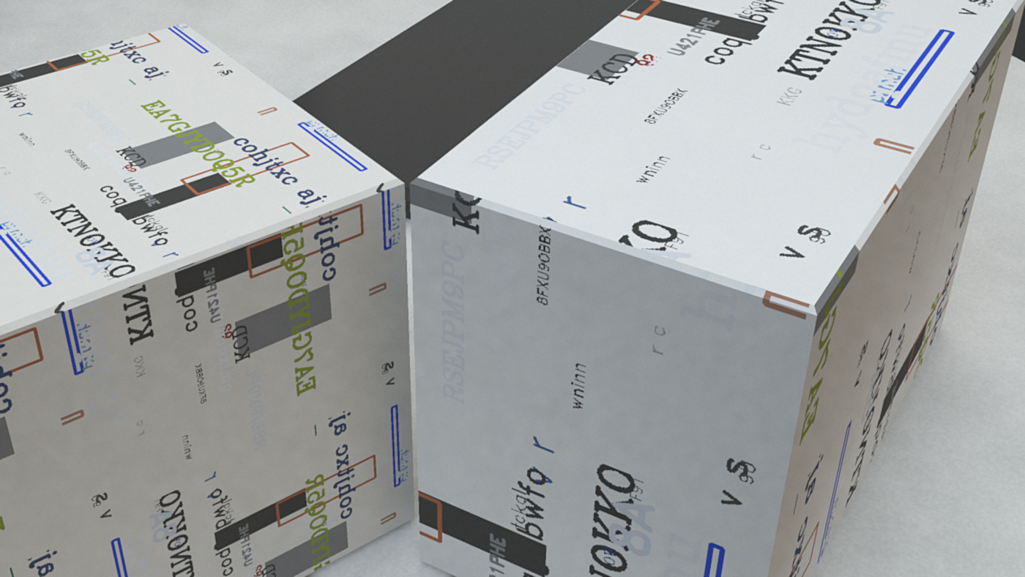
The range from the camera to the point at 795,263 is eighteen centimetres.
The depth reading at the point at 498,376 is twenty centimetres.
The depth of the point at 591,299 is nineteen centimetres.
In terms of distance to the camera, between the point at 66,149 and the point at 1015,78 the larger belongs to the point at 1015,78.
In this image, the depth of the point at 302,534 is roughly twenty-three centimetres.
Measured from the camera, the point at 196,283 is nineteen centimetres away.
